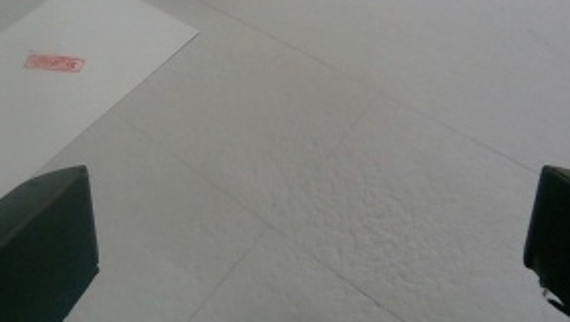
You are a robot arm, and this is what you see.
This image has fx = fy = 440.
Query: Point column 468, row 286 and point column 51, row 127: which of them is farther from the lens? Answer in a sentence.
Result: Point column 51, row 127 is farther.
Query: Could you estimate how far point column 289, row 214 is from the camera? Tell me briefly.
Result: Depth: 7.6 in.
Query: Which one is deeper in the image, point column 562, row 176 or point column 375, row 73? Answer in a sentence.
Result: It's point column 375, row 73.
